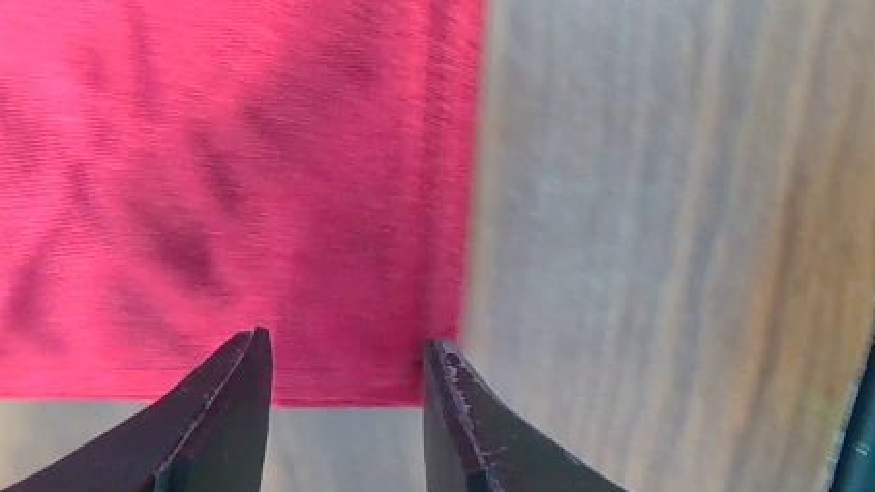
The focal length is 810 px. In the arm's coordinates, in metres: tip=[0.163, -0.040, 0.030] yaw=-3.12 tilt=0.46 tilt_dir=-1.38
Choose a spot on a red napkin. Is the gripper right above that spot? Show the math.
Red napkin: at (98, 7)
Where the gripper would land: (357, 303)
Error right in the image ~ -0.047 m
Error up in the image ~ 0.059 m
Image right, in the arm's axes = (cos(yaw), sin(yaw)) = (cos(-3.12), sin(-3.12)) = (-1.000, -0.022)
Image up, in the arm's axes = (-sin(yaw), cos(yaw)) = (0.022, -1.000)
Move = error right * image right + error up * image up = -0.047 * (-1.000, -0.022) + 0.059 * (0.022, -1.000) = (0.048, -0.058) m
Target = tip + move = (0.163, -0.040) + (0.048, -0.058) = (0.211, -0.098) m
Length of the move = sqrt(0.048**2 + (-0.058)**2) = 0.075 m
Lined up (within 0.02 m)? 0.075 >= 0.02, so no
